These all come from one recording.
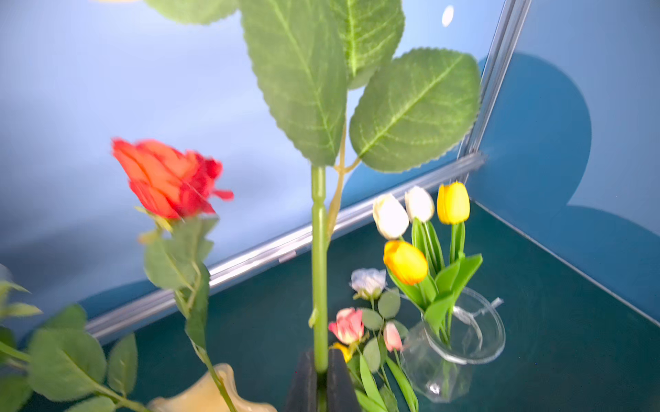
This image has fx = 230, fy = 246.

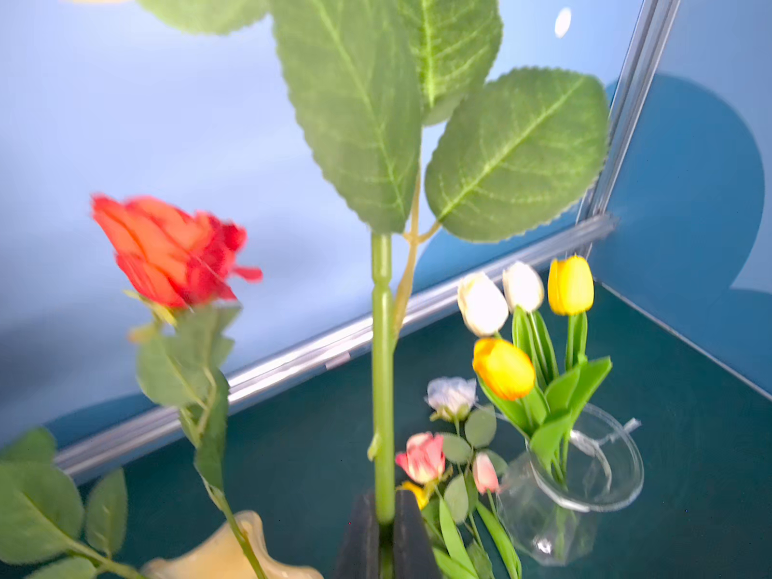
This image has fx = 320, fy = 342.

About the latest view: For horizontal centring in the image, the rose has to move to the right.
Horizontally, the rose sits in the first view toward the left.
